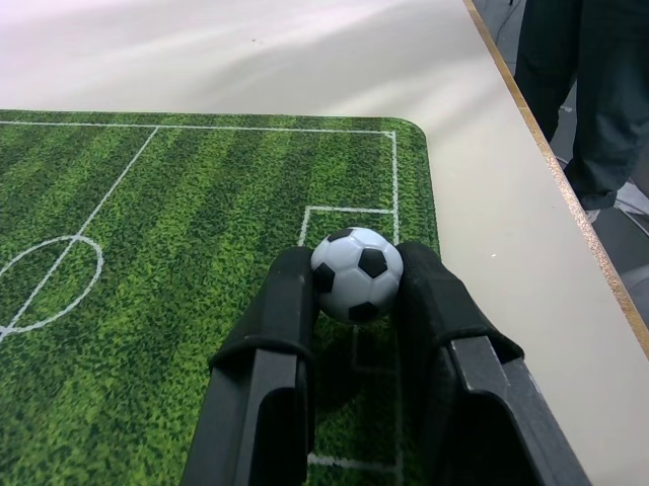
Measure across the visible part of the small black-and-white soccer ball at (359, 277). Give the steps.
Real size ≈ 2.1 cm
Endpoints: (348, 228), (369, 320)
Size in pixels = √((369 - 348)² + (320 - 228)²) = 94 px
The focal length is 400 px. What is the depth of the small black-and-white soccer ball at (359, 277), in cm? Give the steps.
Depth = focal length × real size / size in pixels = 400 × 2.1 / 94 = 8.9 cm
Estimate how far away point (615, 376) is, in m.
0.090
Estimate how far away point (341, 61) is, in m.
0.227
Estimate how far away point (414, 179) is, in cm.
14.2
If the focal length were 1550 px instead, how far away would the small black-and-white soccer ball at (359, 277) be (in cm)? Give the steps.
Depth = focal length × real size / size in pixels = 1550 × 2.1 / 94 = 34.6 cm
